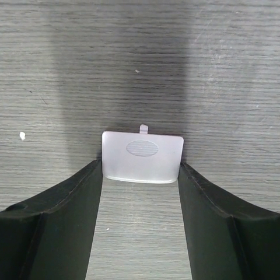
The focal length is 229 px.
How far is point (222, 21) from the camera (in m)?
0.11
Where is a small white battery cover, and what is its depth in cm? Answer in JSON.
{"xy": [141, 156], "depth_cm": 14.0}
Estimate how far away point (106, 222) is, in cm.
17.8
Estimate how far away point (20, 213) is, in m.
0.07
